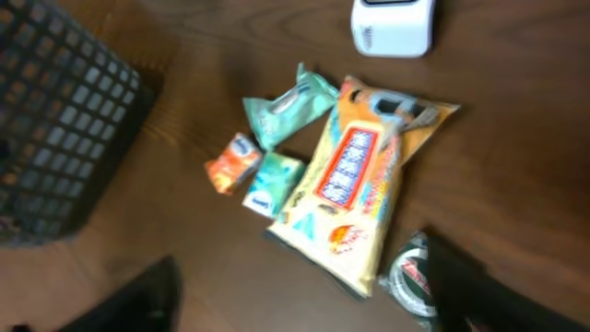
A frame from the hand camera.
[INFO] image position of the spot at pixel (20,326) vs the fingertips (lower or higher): Lower.
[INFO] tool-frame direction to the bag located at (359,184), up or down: Down.
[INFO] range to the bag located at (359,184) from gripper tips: 209 mm.
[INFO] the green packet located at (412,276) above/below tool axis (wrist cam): Down 129 mm.
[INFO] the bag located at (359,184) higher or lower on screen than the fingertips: Higher.
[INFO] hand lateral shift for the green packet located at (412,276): Right 106 mm.
